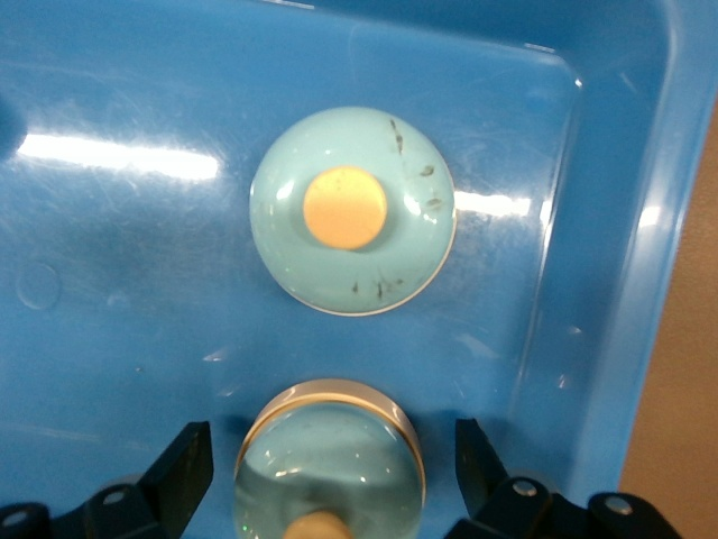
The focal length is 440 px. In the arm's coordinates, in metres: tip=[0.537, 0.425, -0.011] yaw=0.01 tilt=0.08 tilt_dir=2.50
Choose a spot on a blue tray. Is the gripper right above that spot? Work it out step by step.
Blue tray: pixel (148, 322)
Where the gripper would land: (332, 429)
Offset right in the image ≈ -0.064 m
Offset up in the image ≈ 0.043 m
Image right, in the arm's axes = (cos(yaw), sin(yaw)) = (cos(0.01), sin(0.01)) = (1.000, 0.010)
Image up, in the arm's axes = (-sin(yaw), cos(yaw)) = (-0.010, 1.000)
Move = offset right × image right + offset up × image up = -0.064 × (1.000, 0.010) + 0.043 × (-0.010, 1.000) = (-0.064, 0.042) m
New position = tip + move = (0.537, 0.425) + (-0.064, 0.042) = (0.473, 0.467) m
Length of the move = √((-0.064)² + 0.042²) = 0.077 m
Lined up (within 0.02 m)? 0.077 ≥ 0.02, so no
